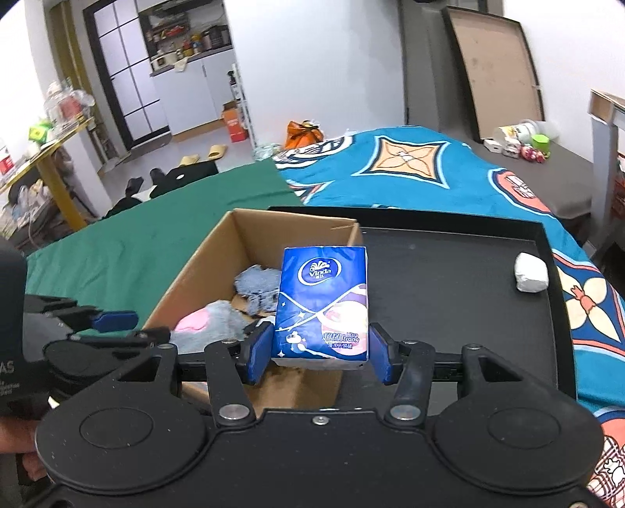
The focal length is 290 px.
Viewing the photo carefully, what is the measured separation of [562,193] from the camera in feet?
1.39

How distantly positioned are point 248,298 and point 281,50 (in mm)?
1323

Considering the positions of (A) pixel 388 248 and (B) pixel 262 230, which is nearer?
(B) pixel 262 230

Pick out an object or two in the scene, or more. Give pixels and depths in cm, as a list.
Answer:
- tissue pack [322,304]: 12.9 cm
- box [195,273]: 25.4 cm

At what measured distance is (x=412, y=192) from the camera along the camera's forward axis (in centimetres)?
44.2

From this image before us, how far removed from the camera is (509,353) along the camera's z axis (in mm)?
228

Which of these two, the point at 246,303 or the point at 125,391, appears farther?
the point at 246,303

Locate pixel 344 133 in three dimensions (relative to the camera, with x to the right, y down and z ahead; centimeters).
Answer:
(12.8, -67.5, 148.6)

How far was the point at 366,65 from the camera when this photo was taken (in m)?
1.26

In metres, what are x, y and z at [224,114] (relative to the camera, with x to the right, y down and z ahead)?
(-0.663, -0.985, 1.765)

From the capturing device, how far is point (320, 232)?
10.99 inches

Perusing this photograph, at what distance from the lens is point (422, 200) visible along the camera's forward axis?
424 mm

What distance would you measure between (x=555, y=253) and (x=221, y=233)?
411 mm

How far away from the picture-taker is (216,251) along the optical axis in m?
0.28

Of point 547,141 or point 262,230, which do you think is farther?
point 547,141

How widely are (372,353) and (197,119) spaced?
2.65 meters

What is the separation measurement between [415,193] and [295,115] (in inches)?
45.36

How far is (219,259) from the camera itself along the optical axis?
0.946 feet
